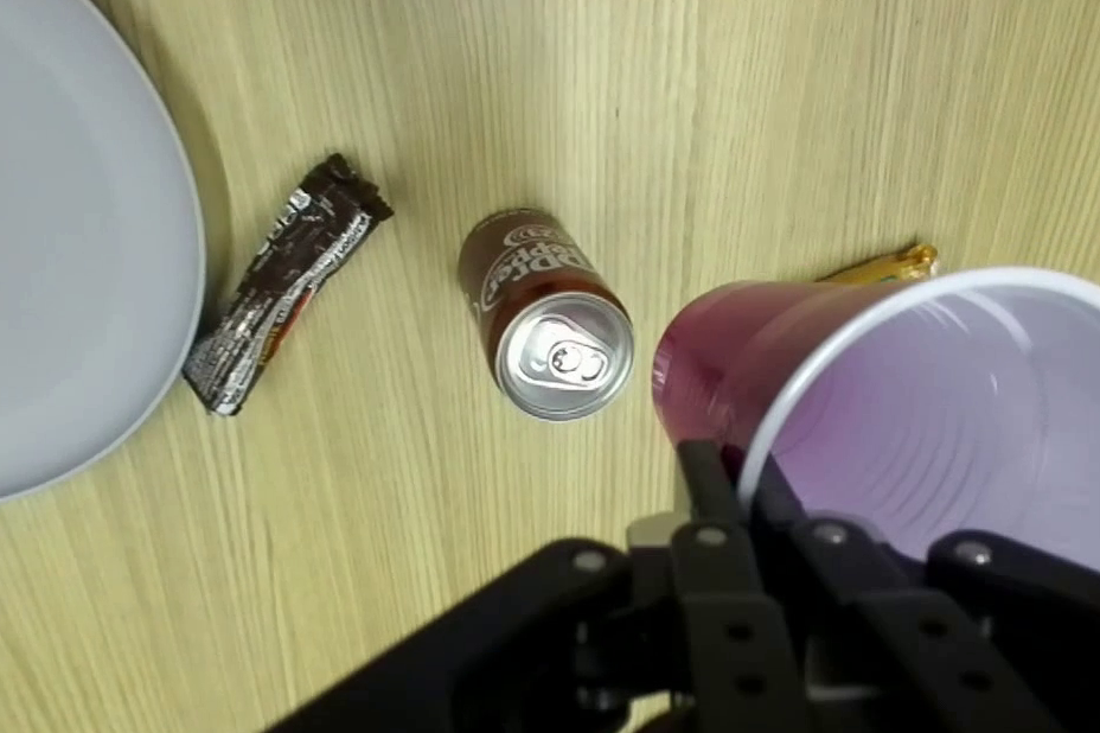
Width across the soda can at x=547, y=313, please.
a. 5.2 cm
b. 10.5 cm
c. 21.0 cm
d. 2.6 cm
a
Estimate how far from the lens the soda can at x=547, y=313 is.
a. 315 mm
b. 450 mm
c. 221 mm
a
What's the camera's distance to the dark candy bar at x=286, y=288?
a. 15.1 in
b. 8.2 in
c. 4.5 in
a
